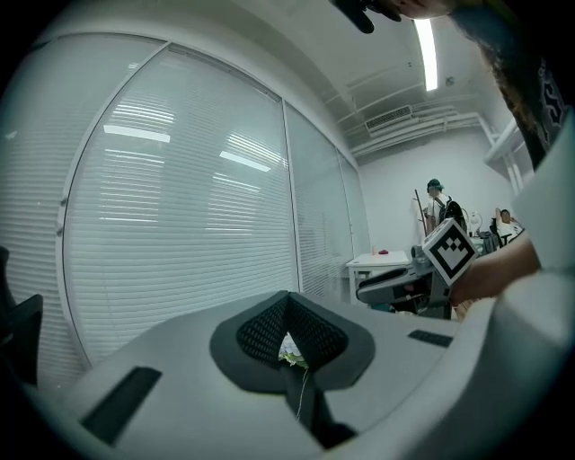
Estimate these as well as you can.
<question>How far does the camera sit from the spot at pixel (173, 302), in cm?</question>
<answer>36.0</answer>
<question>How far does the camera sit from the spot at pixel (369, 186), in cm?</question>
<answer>237.8</answer>
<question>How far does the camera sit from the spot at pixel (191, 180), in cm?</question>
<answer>46.5</answer>
